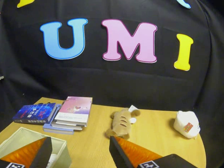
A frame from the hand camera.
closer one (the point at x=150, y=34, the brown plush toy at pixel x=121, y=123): the brown plush toy at pixel x=121, y=123
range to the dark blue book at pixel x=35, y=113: 55 cm
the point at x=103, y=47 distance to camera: 69 cm
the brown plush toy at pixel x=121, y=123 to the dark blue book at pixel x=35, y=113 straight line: 48 cm
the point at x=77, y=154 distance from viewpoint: 39 cm
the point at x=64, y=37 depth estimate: 66 cm
